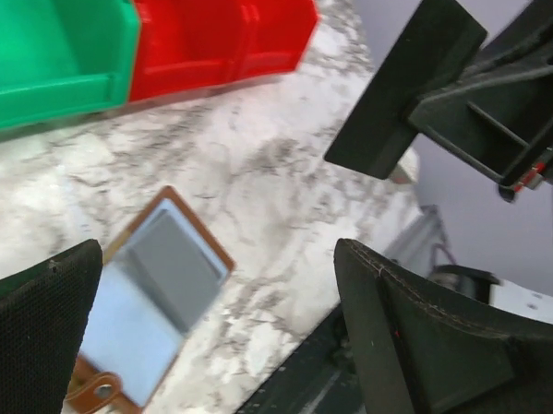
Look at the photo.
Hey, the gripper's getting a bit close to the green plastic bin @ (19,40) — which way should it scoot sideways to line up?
Left.
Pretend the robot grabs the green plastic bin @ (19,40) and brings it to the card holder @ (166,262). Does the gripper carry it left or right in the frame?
Right.
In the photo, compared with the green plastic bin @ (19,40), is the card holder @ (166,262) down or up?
Down.
